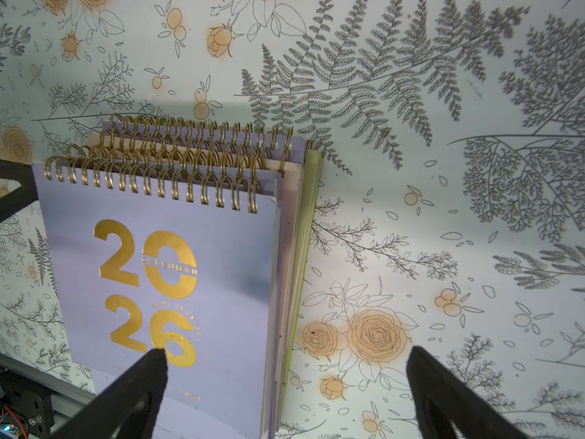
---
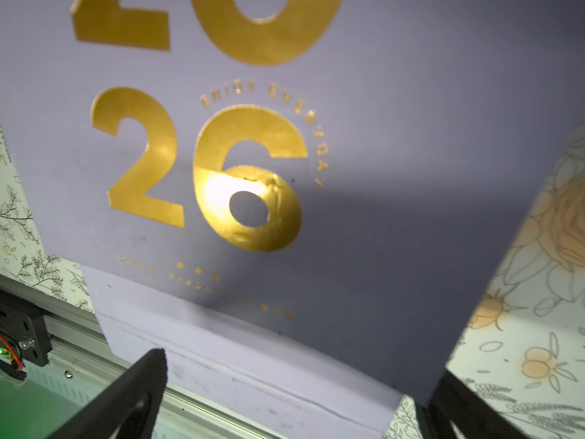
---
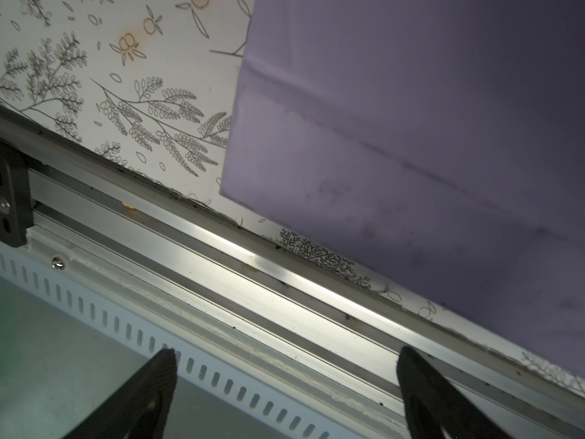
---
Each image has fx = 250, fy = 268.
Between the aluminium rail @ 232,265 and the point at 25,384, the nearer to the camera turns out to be the aluminium rail @ 232,265.
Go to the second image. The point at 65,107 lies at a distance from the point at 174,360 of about 11.3 cm.
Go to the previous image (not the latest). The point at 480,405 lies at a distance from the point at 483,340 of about 7.1 cm.
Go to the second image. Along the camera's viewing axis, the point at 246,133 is 6.1 cm out.
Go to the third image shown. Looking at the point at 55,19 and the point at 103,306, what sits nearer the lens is the point at 55,19.
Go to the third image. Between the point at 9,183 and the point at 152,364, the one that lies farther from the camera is the point at 9,183.
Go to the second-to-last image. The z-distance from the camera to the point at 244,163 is 6.4 cm.
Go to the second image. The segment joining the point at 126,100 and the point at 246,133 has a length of 3.6 cm.
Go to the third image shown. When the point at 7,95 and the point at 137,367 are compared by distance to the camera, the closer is the point at 7,95.
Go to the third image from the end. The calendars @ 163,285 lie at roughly 13.7 cm from the camera.
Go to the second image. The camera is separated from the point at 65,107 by 7.2 cm.
